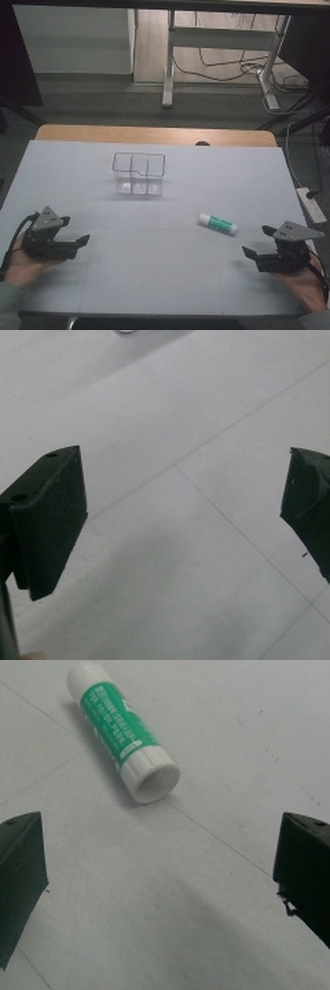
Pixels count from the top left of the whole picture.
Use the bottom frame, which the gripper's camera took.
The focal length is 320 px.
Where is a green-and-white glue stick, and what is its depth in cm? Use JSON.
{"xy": [122, 726], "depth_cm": 15.7}
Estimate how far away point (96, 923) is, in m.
0.127
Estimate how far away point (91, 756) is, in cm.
18.0
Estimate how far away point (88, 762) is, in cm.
17.8
